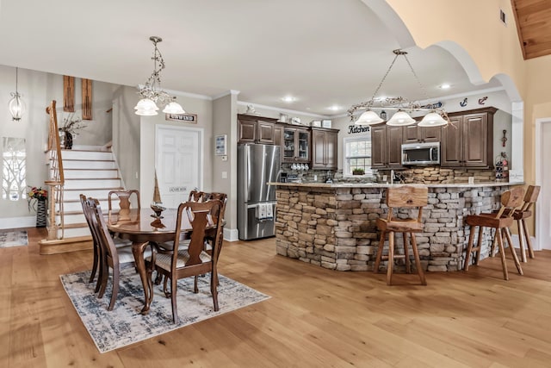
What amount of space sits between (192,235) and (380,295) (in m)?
1.90

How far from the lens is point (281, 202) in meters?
4.85

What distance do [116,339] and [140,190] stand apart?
3478mm

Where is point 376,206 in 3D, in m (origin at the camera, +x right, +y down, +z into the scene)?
(1.24, 0.27, 3.99)

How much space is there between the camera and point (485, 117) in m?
5.35

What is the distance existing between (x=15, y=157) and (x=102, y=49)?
4957 millimetres

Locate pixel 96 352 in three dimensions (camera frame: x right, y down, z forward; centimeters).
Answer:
(-118, 111, 215)

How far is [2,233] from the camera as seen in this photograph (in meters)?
6.34

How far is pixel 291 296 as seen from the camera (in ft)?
10.3

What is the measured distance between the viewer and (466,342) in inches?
89.4

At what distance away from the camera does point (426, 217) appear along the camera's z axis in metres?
3.96

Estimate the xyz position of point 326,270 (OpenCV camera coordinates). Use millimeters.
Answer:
(630, 1058, 3996)

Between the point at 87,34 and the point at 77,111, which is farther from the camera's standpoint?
the point at 77,111

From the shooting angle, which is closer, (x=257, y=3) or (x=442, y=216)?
(x=257, y=3)

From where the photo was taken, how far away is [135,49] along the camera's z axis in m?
3.79

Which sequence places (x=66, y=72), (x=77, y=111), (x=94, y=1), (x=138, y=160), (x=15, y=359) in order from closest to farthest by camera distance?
(x=15, y=359)
(x=94, y=1)
(x=66, y=72)
(x=138, y=160)
(x=77, y=111)

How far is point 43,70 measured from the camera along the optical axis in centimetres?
450

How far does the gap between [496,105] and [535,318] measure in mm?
4019

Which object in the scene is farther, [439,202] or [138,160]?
[138,160]

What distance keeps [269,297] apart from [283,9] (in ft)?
8.70

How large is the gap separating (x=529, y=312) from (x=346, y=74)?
354 cm

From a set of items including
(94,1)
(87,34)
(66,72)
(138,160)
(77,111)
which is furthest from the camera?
(77,111)

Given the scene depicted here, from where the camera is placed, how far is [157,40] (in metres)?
3.54
